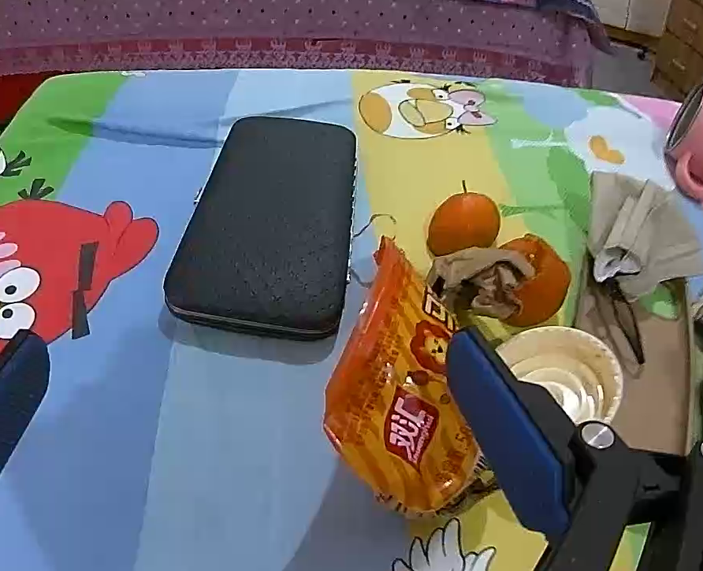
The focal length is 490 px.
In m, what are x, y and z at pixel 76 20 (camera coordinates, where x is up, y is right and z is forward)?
(0.582, -0.597, 0.838)

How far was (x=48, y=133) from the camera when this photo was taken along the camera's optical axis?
29.0 cm

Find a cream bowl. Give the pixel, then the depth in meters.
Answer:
(560, 374), 0.182 meters

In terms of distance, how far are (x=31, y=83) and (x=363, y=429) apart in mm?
1242

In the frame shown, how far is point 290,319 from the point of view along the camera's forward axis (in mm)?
204

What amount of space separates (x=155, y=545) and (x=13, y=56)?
1218 mm

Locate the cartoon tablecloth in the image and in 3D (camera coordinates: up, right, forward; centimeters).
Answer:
(103, 451), at (-6.8, -9.0, 16.3)

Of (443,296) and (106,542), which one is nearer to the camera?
(106,542)

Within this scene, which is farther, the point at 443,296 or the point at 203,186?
the point at 203,186

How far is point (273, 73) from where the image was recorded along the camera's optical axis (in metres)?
0.370

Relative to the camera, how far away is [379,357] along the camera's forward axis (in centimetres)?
13.6

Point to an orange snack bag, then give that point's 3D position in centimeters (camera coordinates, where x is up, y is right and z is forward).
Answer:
(395,381), at (-2.7, 1.3, 13.5)

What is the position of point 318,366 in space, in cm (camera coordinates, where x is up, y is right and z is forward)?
(-3.4, -1.3, 20.4)

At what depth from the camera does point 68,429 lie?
0.165 m

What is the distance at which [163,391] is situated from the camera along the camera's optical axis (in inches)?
7.30

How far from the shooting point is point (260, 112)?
314mm

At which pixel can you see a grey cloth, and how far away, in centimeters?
[637,223], 23.5 centimeters

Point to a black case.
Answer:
(269, 234)

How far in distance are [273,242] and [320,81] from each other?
0.638 feet

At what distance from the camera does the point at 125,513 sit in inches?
5.89

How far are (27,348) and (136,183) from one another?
201 millimetres
